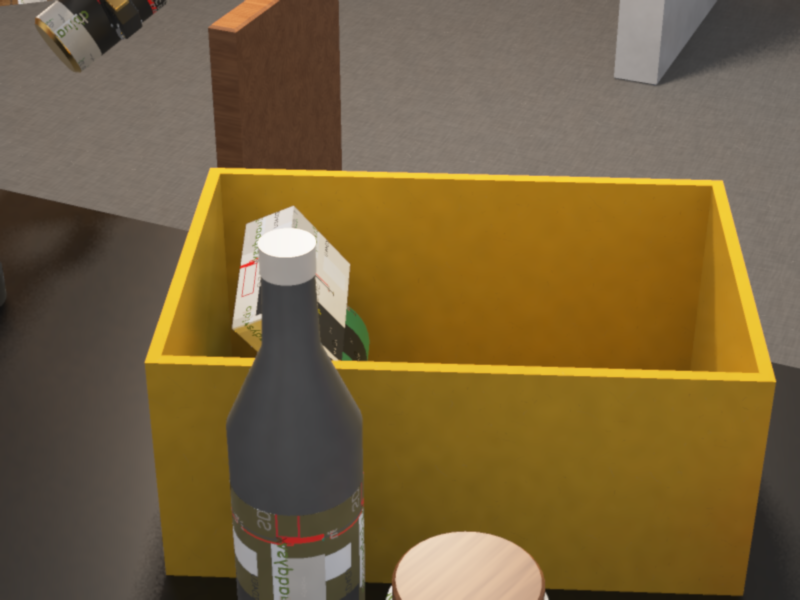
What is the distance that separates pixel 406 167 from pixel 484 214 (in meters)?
1.74

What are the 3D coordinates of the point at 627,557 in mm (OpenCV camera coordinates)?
(147, 166, 1018)

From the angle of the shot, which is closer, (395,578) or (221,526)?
(395,578)

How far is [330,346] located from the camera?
41.98 inches

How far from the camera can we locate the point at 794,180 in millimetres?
2861

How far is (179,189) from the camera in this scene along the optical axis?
2.83 meters

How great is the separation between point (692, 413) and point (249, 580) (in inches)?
11.18

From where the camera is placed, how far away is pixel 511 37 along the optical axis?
3.43 metres

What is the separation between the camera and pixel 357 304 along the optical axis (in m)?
1.22

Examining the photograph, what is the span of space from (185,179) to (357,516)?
79.90 inches

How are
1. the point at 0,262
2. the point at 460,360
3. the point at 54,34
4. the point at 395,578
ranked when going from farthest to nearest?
the point at 54,34 > the point at 0,262 > the point at 460,360 > the point at 395,578

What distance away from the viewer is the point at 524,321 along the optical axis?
122.5 cm

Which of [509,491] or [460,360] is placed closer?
[509,491]

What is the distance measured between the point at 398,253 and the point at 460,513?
26.1 cm

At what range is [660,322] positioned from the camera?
121.9 cm

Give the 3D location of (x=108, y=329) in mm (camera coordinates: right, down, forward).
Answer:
(-241, 24, 1301)

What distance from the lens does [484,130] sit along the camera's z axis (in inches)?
119.54

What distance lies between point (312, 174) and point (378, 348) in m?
0.16

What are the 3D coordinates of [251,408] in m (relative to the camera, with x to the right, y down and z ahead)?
(-0.080, 0.059, 0.851)

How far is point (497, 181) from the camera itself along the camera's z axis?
1.16 m

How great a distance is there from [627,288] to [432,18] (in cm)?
240.4

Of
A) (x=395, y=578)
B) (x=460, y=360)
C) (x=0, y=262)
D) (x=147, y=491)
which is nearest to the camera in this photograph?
(x=395, y=578)

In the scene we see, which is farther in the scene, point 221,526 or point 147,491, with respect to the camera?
point 147,491
